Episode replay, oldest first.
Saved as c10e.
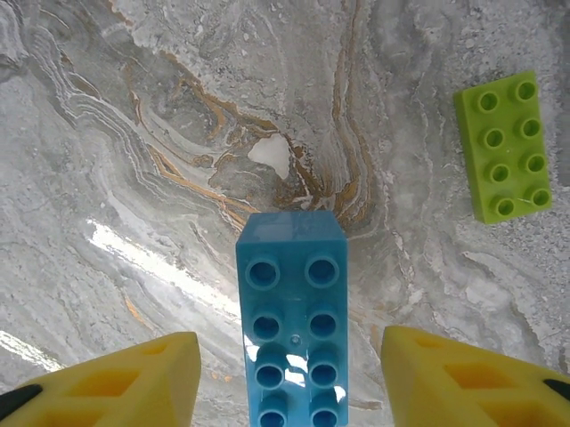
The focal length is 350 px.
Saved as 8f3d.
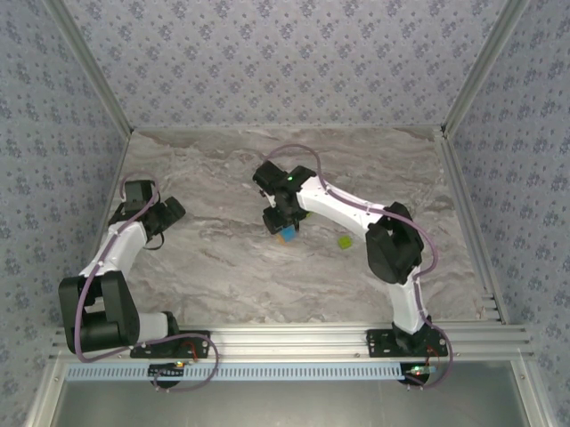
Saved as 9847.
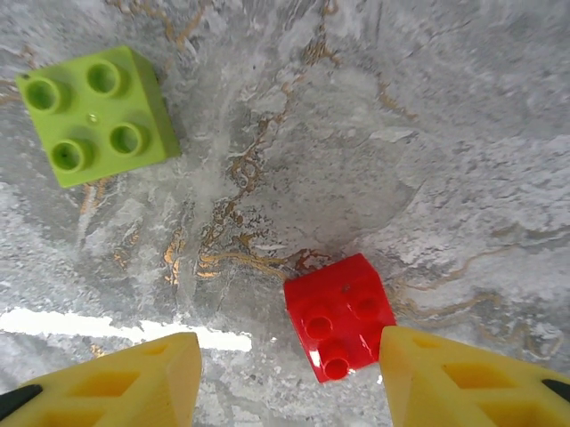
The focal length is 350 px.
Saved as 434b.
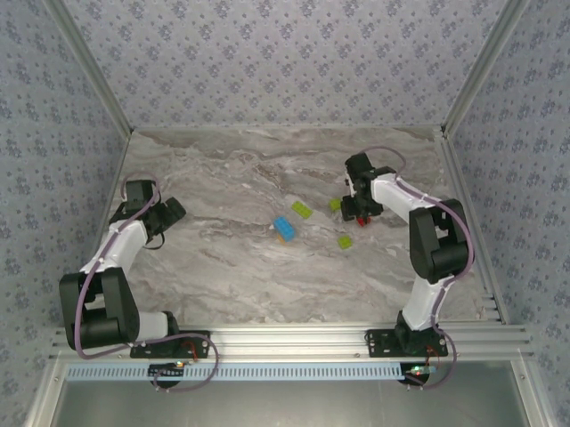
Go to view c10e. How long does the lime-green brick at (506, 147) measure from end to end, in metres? 0.063
